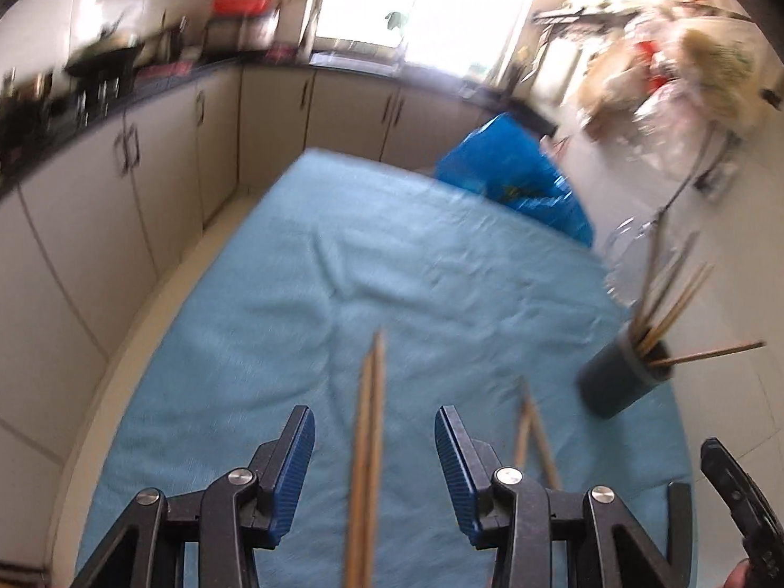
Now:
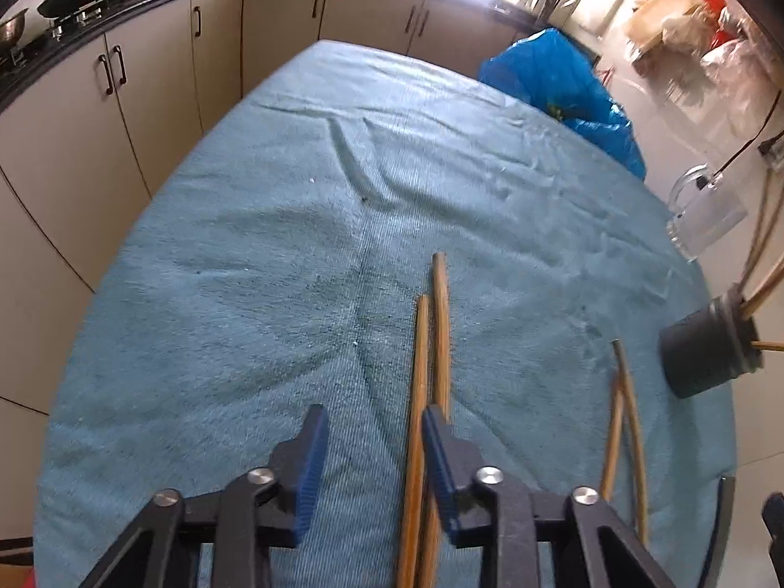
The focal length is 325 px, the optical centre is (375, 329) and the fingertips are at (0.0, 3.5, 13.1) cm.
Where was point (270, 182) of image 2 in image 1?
[271, 281]
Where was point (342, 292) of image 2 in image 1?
[316, 354]
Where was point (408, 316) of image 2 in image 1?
[357, 369]
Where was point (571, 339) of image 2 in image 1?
[479, 379]
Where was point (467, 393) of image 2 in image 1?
[395, 417]
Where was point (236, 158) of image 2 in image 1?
[248, 263]
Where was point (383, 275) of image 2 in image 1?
[342, 343]
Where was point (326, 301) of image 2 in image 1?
[306, 359]
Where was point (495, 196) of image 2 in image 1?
[428, 284]
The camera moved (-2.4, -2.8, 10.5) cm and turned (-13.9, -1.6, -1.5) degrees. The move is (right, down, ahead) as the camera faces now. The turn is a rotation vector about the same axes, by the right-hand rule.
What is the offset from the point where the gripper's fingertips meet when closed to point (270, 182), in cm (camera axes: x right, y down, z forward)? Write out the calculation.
In image 1: (271, 281)
Lens distortion: too large to triangulate
Depth ≈ 18.4 cm
Right of the camera ≈ -6.6 cm
Down from the camera ≈ -9.3 cm
From the fingertips = (right, down, depth) - fingertips = (-6.6, -9.3, 18.4) - (0.0, 3.5, 13.1) = (-6.6, -12.8, 5.3) cm
Between the fingers? no
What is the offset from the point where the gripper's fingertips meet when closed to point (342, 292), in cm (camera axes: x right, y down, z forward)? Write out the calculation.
In image 1: (316, 354)
Lens distortion: small
With the camera's turn undone = (316, 354) rotated by (13.9, 1.6, 1.5) degrees = (325, 273)
Shift in y = 273 - 292 = -19 px
Pixels from centre = 273 - 329 = -56 px
Depth = (focal length * move down - pixels from centre * move ahead) / shift = (325 * (-2.8) - (-56) * 10.5) / (-19) = (-910 - (-588)) / (-19) = -322 / (-19) = 16.9 cm
Right of the camera = (x - centre x) * depth / focal length = (342 - 375) * 16.9 / 325 = -1.7 cm
Down from the camera = (y - centre y) * depth / focal length = (292 - 329) * 16.9 / 325 = -1.9 cm
From the fingertips = (right, down, depth) - fingertips = (-1.7, -1.9, 16.9) - (0.0, 3.5, 13.1) = (-1.7, -5.4, 3.8) cm
Between the fingers? no
